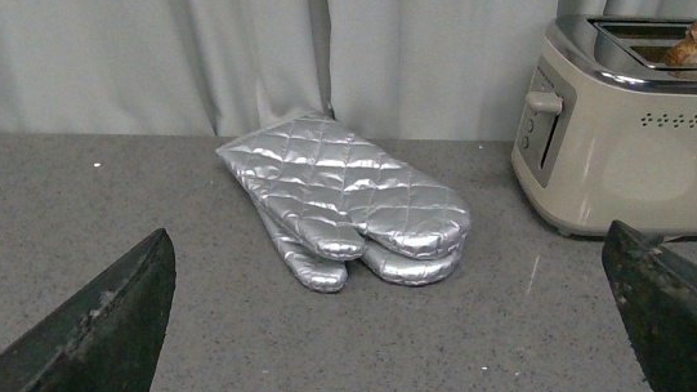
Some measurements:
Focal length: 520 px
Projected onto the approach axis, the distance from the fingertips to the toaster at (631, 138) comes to 30.9cm.
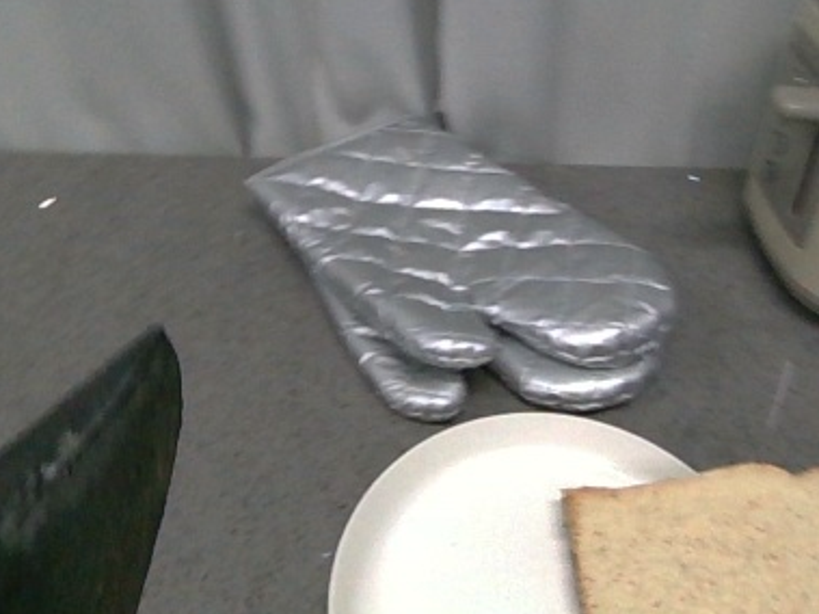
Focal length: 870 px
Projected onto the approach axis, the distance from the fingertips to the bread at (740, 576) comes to 14.9cm.
